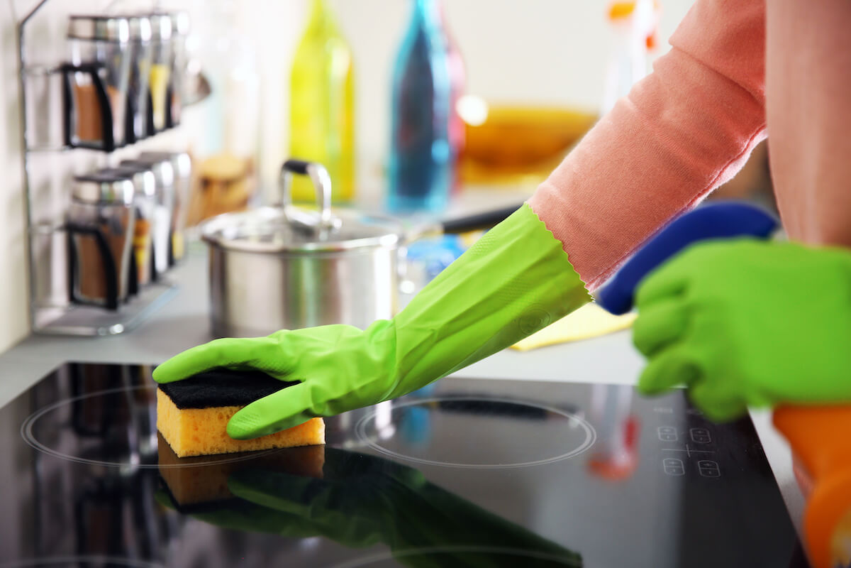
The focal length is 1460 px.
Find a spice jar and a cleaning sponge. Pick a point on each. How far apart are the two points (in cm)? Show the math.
Spice jar: at (99, 239), depth ≈ 115.1 cm
Cleaning sponge: at (216, 407), depth ≈ 95.1 cm
Offset in the image plane ≈ 16.7 cm
Depth offset = 115.1 - 95.1 = 20.0 cm
Straight-line distance = √(offset in the image plane² + depth offset²) = √(16.7² + 20.0²) = 26.1 cm
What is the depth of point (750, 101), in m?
0.940
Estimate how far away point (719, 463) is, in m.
0.964
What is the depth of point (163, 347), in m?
1.173
